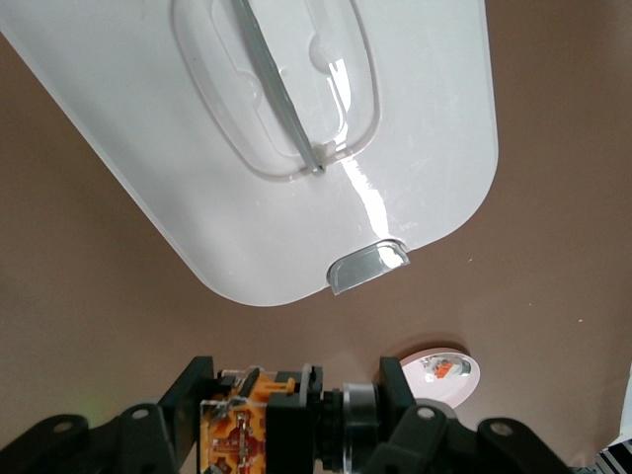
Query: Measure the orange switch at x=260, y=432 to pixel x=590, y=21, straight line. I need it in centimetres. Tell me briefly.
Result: distance from the orange switch at x=260, y=432 to pixel x=590, y=21 is roughly 47.4 cm
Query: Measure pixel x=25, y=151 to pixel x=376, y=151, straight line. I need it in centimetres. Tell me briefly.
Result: distance from pixel x=25, y=151 to pixel x=376, y=151 is roughly 32.7 cm
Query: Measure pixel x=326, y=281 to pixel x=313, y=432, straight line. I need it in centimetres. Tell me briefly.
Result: distance from pixel x=326, y=281 to pixel x=313, y=432 is roughly 17.5 cm
